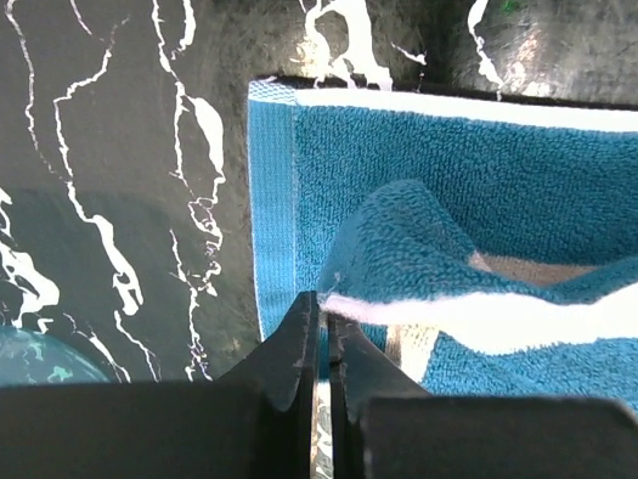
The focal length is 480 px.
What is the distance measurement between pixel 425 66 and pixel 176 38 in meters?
0.079

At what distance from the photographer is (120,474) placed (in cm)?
3.1

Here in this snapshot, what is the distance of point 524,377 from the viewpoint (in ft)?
0.546

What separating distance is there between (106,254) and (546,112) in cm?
18.0

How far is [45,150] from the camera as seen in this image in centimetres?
18.7

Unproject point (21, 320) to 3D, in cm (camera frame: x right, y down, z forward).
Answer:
(-15.3, 4.2, 24.5)

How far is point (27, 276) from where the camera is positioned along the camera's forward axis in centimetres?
22.7

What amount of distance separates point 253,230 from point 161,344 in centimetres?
9.1

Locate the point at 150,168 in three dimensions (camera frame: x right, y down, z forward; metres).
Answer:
(-0.063, -0.027, 0.180)

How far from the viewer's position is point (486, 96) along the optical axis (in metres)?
0.140

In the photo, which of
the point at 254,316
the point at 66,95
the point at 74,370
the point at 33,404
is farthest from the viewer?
the point at 74,370

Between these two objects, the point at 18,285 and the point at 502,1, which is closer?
the point at 502,1

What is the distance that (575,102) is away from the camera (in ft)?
0.444

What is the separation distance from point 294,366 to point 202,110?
108 millimetres

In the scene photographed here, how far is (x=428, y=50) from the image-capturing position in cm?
13.7

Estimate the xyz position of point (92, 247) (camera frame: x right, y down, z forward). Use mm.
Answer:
(-98, 3, 208)

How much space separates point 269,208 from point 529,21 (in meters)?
0.100

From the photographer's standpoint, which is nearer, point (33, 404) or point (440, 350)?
point (33, 404)

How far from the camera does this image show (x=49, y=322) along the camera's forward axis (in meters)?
0.241

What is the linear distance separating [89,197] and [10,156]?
0.035 metres

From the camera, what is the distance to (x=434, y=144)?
148 mm

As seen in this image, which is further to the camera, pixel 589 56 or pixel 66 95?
pixel 66 95

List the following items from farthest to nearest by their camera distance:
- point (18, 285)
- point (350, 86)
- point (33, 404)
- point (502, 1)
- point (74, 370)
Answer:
point (74, 370) → point (18, 285) → point (350, 86) → point (502, 1) → point (33, 404)
